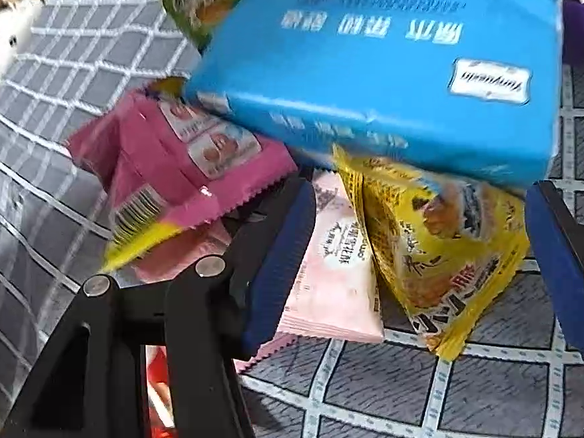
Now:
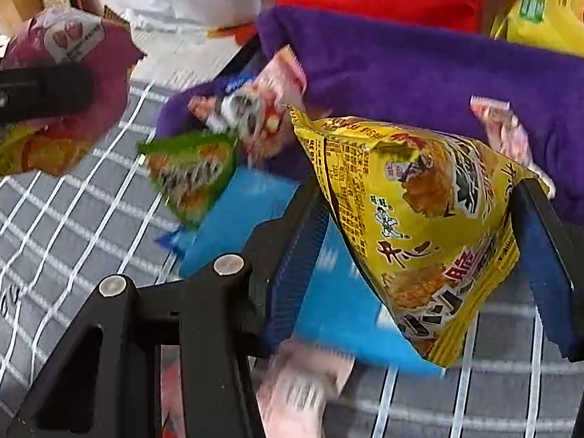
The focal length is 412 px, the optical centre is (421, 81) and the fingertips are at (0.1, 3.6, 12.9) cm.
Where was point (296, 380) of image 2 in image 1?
[337, 224]
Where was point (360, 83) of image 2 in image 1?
out of view
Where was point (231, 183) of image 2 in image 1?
out of view
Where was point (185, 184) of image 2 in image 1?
out of view
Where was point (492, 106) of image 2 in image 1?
out of view
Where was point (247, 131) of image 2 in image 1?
out of view
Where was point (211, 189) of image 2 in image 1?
out of view
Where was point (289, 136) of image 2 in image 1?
out of view
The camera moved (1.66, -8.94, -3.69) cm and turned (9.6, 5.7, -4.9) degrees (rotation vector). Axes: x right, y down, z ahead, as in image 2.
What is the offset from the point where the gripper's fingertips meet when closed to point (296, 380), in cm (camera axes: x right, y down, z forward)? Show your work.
In image 1: (337, 224)
Lens distortion: too large to triangulate
Estimated depth ≈ 17.7 cm
Right of the camera ≈ -7.0 cm
Down from the camera ≈ 16.7 cm
Offset = (right, down, depth) − fingertips = (-7.0, 16.7, 17.7) − (0.1, 3.6, 12.9) = (-7.1, 13.1, 4.8) cm
Between the fingers? no
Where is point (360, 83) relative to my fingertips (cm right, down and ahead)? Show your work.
In image 1: out of view, so can't triangulate
Estimated depth ≈ 38.5 cm
Right of the camera = (x − centre x) × depth / focal length = (360 − 421) × 38.5 / 412 = -5.7 cm
Down from the camera = (y − centre y) × depth / focal length = (83 − 81) × 38.5 / 412 = 0.2 cm
Offset = (right, down, depth) − fingertips = (-5.7, 0.2, 38.5) − (0.1, 3.6, 12.9) = (-5.8, -3.4, 25.6) cm
Between the fingers? no
